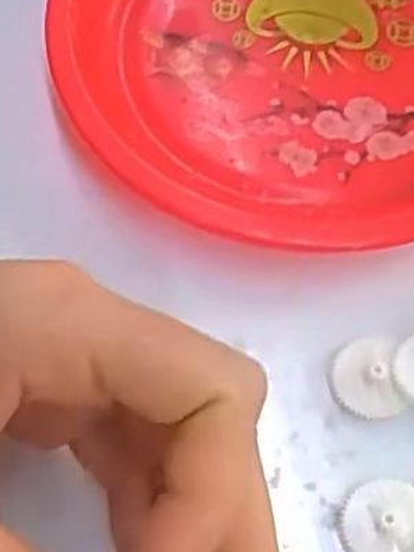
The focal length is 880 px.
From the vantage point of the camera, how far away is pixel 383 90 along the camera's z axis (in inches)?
10.36

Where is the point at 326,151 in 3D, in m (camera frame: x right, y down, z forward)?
(0.035, -0.036, 0.256)

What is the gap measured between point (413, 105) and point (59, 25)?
4.23 inches

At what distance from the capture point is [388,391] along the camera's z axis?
224 millimetres

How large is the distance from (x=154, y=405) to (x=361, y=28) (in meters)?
0.158

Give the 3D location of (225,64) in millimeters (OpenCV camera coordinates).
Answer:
(6, -65, 267)

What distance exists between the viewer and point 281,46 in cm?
26.9

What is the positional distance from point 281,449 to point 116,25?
139mm

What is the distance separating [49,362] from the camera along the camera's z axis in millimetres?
161

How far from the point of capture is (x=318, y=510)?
216mm

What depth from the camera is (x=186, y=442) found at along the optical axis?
6.35 inches

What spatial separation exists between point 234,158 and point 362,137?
0.125 ft

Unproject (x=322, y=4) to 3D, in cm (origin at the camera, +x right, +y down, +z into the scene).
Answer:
(3.6, -8.5, 27.5)

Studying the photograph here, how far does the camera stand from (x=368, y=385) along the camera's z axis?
22.6 centimetres

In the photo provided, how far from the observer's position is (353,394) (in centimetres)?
22.6

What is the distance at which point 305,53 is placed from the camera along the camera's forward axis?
268 mm

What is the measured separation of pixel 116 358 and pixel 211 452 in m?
0.024
